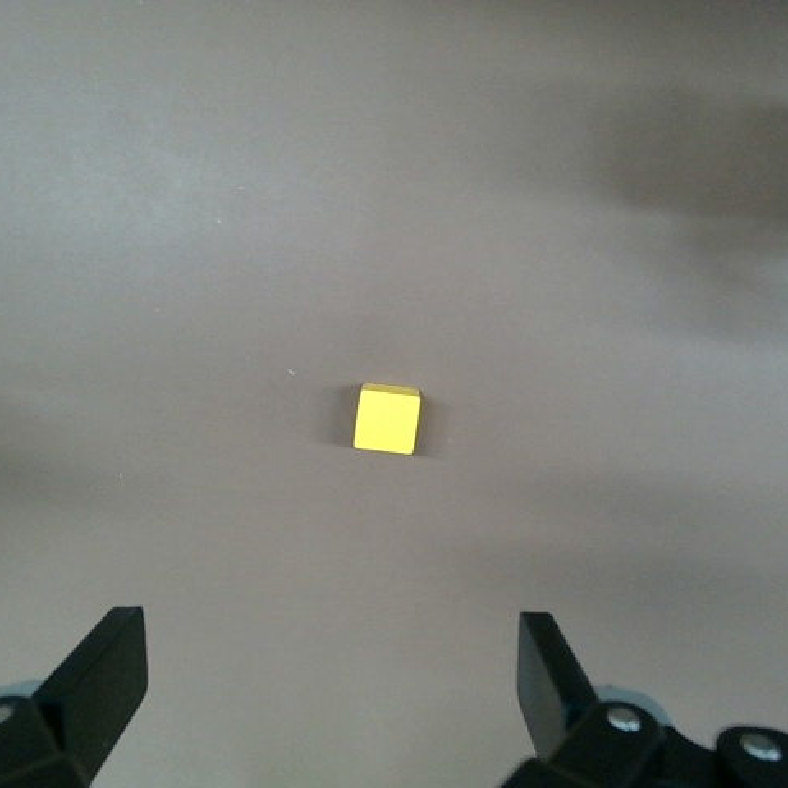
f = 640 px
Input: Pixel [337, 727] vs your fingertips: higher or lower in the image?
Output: In the image, pixel [337, 727] appears lower than the fingertips.
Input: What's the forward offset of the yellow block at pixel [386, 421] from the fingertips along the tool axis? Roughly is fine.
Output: Around 36 centimetres forward.
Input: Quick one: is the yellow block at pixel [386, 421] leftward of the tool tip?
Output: no
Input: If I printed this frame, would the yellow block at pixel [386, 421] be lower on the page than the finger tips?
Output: No.
